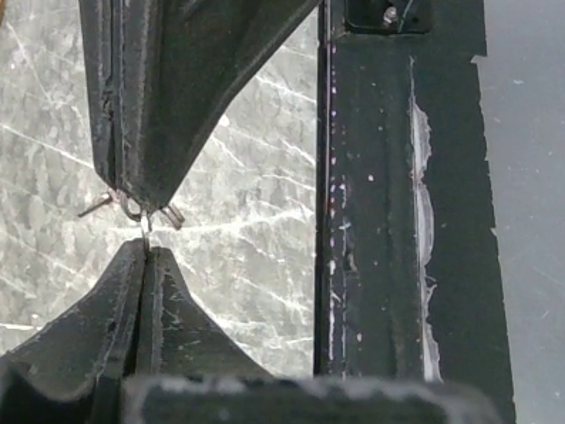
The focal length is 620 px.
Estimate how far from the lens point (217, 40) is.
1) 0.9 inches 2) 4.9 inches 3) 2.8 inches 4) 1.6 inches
2
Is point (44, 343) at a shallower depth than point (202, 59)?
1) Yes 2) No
1
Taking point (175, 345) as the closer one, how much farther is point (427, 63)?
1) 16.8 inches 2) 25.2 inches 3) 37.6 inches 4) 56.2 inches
1
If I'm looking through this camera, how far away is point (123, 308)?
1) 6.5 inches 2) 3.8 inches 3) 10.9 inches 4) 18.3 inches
2
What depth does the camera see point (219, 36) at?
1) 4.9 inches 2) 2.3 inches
1
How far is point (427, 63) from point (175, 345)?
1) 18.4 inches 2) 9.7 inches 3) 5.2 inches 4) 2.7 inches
1
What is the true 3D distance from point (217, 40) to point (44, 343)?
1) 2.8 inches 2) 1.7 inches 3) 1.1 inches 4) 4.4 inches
1
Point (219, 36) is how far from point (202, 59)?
0.3 inches
